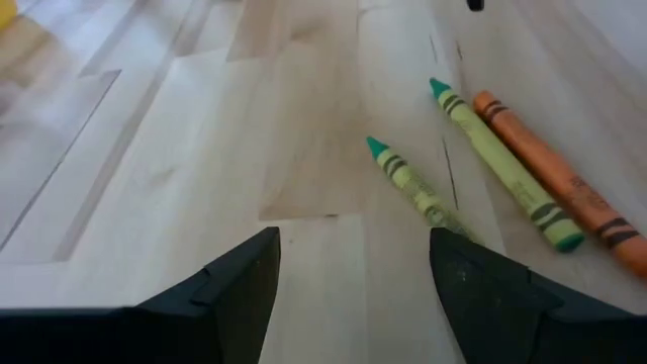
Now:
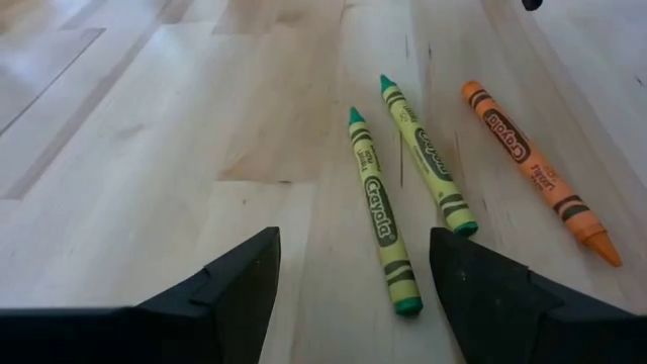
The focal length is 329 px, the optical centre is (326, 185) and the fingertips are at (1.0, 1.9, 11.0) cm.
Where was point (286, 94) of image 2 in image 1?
[314, 118]
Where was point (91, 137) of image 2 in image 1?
[125, 185]
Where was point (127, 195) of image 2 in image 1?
[170, 245]
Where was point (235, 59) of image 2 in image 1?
[254, 85]
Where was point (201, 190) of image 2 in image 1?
[243, 231]
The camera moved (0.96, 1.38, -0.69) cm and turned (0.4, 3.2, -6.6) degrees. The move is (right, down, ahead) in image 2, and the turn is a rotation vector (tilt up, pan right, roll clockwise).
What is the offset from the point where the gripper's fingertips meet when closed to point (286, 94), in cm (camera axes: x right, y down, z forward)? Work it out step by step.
Match in image 1: (314, 118)
Lens distortion: small
With the camera's turn undone = (314, 118) rotated by (-0.4, -3.2, 6.6) degrees = (303, 118)
Shift in y = 118 - 94 = 24 px
Pixels from centre = 118 - 185 = -67 px
Depth = (focal length * move down - pixels from centre * move ahead) / shift = (329 * 1.38 - (-67) * (-0.69)) / 24 = (454.02 - 46.23) / 24 = 407.79 / 24 = 17.0 cm
Right of the camera = (x - centre x) * depth / focal length = (286 - 326) * 17.0 / 329 = -2.1 cm
Down from the camera = (y - centre y) * depth / focal length = (94 - 185) * 17.0 / 329 = -4.7 cm
Offset = (right, down, depth) - fingertips = (-2.1, -4.7, 17.0) - (1.0, 1.9, 11.0) = (-3.1, -6.6, 6.0) cm
Would closing now pinch that exact spot? no
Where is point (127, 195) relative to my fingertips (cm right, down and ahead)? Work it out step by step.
Match in image 1: (170, 245)
Lens distortion: small
With the camera's turn undone = (170, 245) rotated by (-0.4, -3.2, 6.6) degrees = (140, 229)
Shift in y = 229 - 195 = 34 px
Pixels from centre = 229 - 185 = 44 px
Depth = (focal length * move down - pixels from centre * move ahead) / shift = (329 * 1.38 - 44 * (-0.69)) / 34 = (454.02 - (-30.36)) / 34 = 484.38 / 34 = 14.2 cm
Right of the camera = (x - centre x) * depth / focal length = (127 - 326) * 14.2 / 329 = -8.6 cm
Down from the camera = (y - centre y) * depth / focal length = (195 - 185) * 14.2 / 329 = 0.4 cm
Offset = (right, down, depth) - fingertips = (-8.6, 0.4, 14.2) - (1.0, 1.9, 11.0) = (-9.6, -1.5, 3.2) cm
Would closing now pinch that exact spot? no
